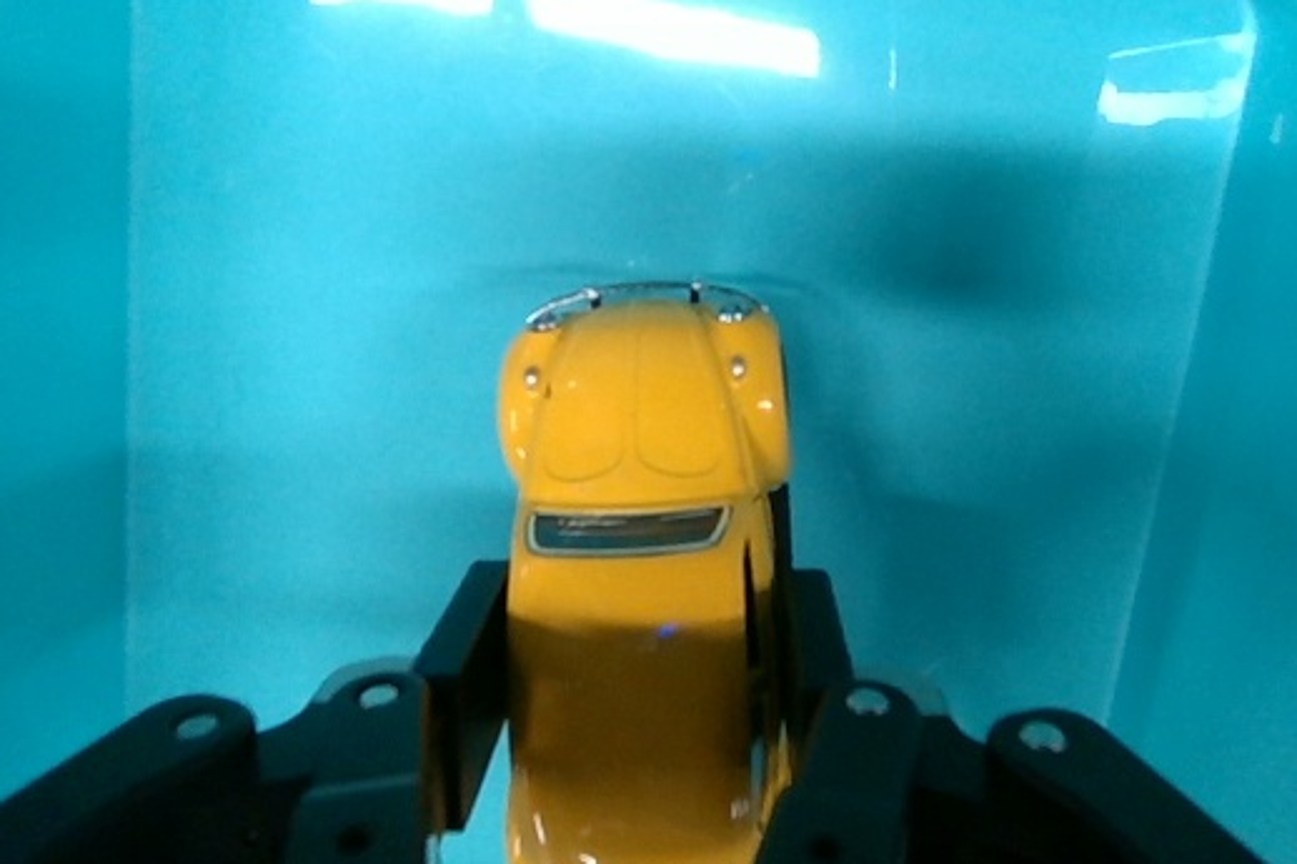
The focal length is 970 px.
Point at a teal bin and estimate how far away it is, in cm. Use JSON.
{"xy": [1032, 28], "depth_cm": 18.8}
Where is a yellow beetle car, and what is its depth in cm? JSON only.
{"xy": [642, 391], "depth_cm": 14.7}
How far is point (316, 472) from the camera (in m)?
0.213
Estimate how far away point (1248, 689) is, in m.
0.177
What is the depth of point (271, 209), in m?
0.204
